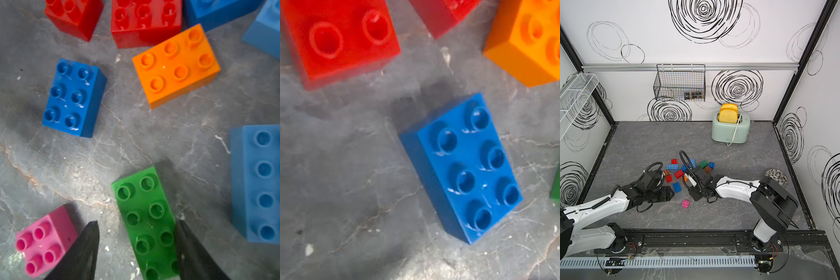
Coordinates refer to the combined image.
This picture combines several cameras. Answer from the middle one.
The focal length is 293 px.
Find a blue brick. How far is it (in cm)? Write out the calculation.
Location: (464, 167)
Endpoints: (439, 113), (494, 225)
Span in the image = √((494 − 439)² + (225 − 113)²) = 125 px
Real span ≈ 4.6 cm
Distance from the camera = focal length × real span ÷ span in the image = 293 × 4.6 ÷ 125 = 10.8 cm
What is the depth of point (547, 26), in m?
0.126
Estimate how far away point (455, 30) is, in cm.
12.9
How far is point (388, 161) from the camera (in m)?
0.119
